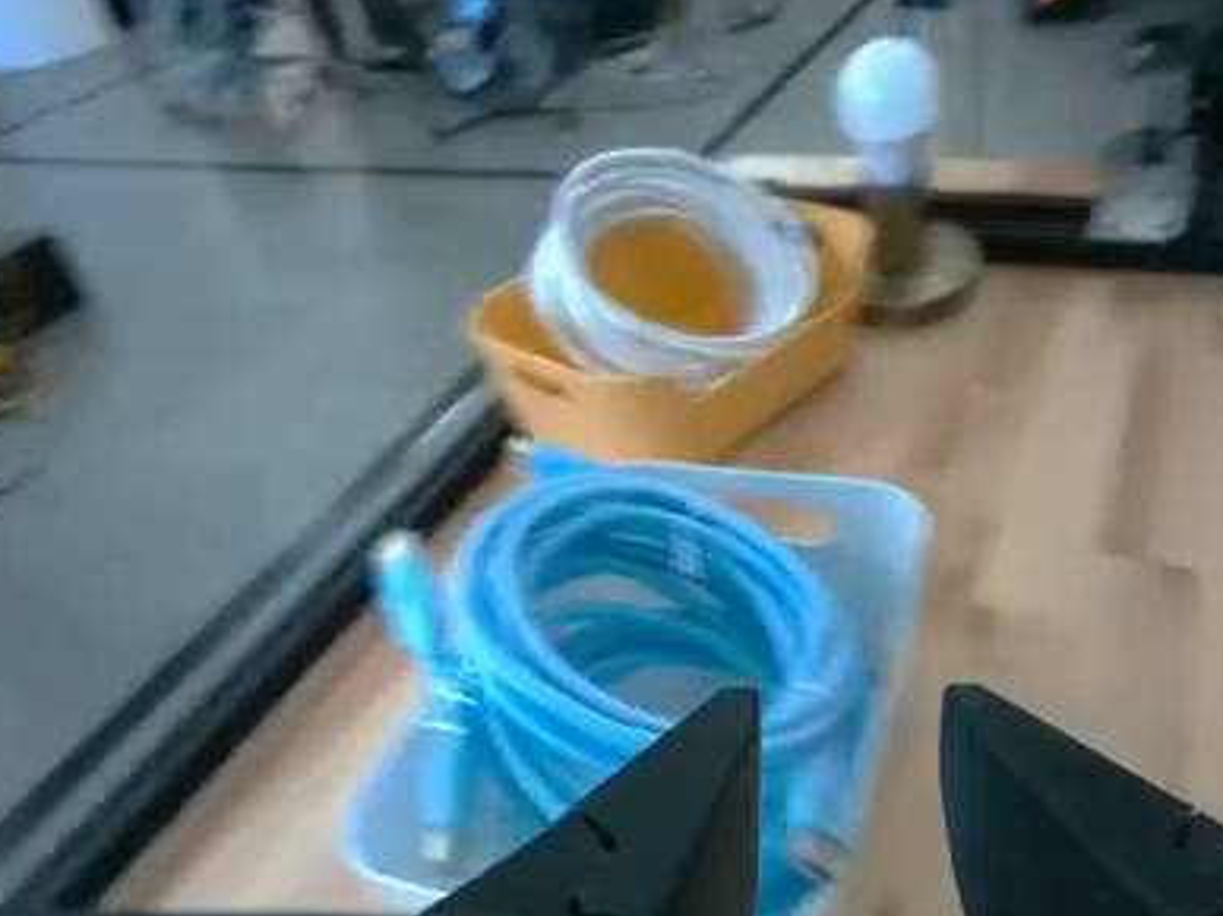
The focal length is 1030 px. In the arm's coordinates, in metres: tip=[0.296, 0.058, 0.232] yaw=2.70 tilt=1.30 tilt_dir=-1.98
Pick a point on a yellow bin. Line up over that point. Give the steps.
Yellow bin: at (614, 415)
Going straight down, the gripper lands: below the image
Offset right in the image ≈ -0.090 m
Offset up in the image ≈ 0.366 m
Image right, in the arm's axes = (cos(yaw), sin(yaw)) = (cos(2.70), sin(2.70)) = (-0.904, 0.427)
Image up, in the arm's axes = (-sin(yaw), cos(yaw)) = (-0.427, -0.904)
Move = offset right * image right + offset up * image up = -0.090 * (-0.904, 0.427) + 0.366 * (-0.427, -0.904) = (-0.075, -0.369) m
New position = tip + move = (0.296, 0.058) + (-0.075, -0.369) = (0.221, -0.311) m
Distance to move = sqrt((-0.075)^2 + (-0.369)^2) = 0.377 m
Lined up to begin with (within 0.02 m)? 0.377 >= 0.02, so no
